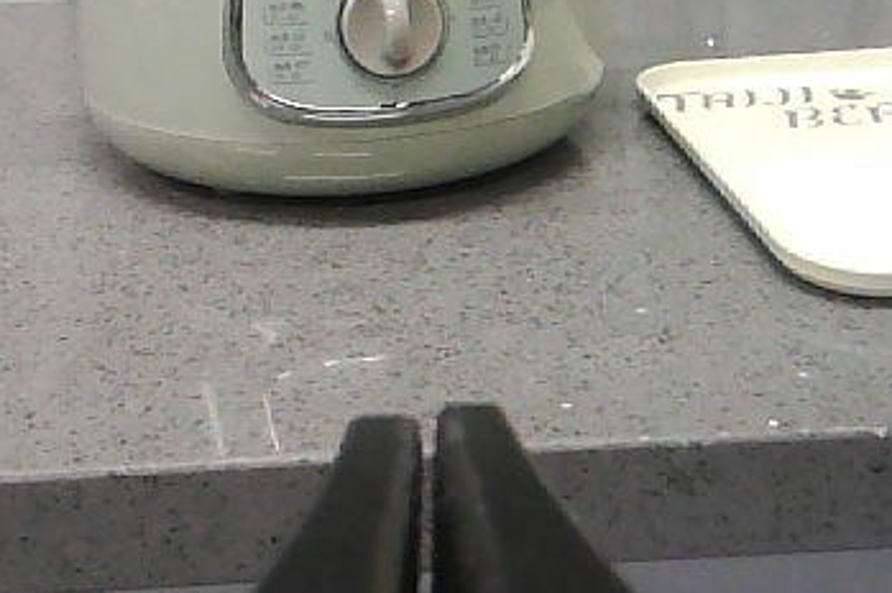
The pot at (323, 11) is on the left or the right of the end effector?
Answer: left
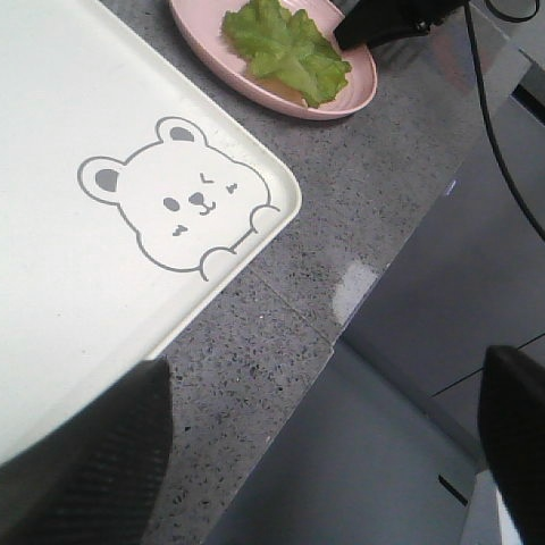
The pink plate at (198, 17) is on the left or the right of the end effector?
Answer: left
